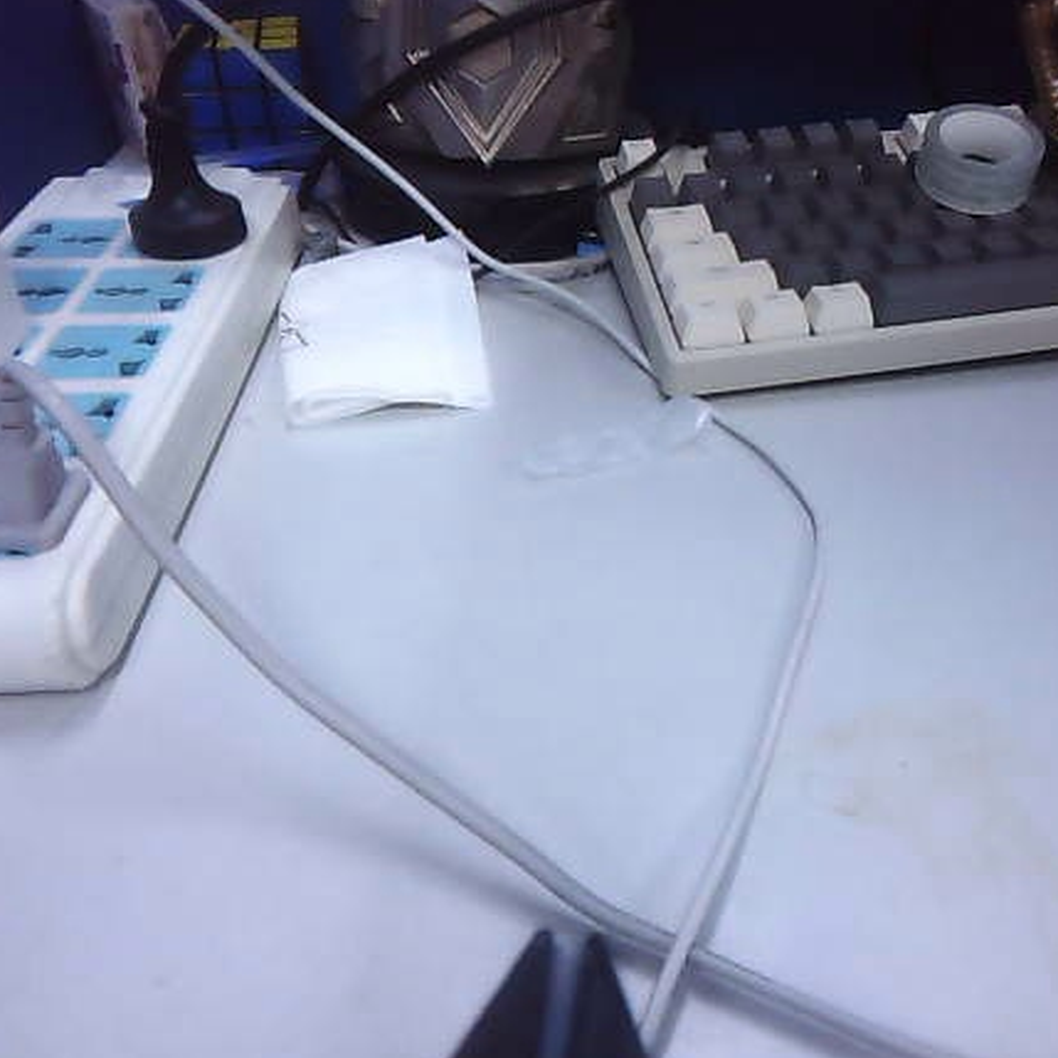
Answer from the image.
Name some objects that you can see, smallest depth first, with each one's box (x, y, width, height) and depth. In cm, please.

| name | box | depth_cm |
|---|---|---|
| clear plastic piece | [523, 397, 190, 81] | 38.9 |
| black power plug | [128, 99, 119, 160] | 40.8 |
| white folded tissue | [279, 237, 212, 190] | 42.2 |
| tape roll | [915, 104, 131, 111] | 43.7 |

